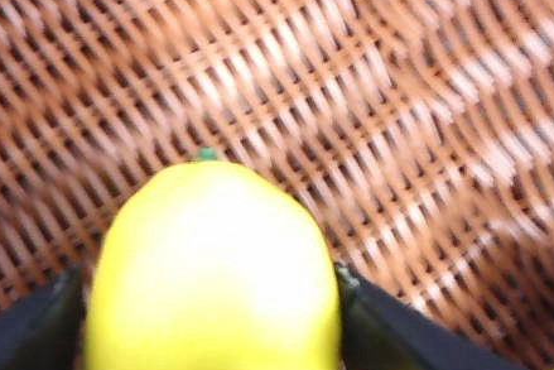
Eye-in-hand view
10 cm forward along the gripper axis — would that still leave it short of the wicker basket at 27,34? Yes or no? no
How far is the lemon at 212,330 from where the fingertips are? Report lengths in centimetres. 3.4
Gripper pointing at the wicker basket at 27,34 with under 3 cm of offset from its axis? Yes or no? no
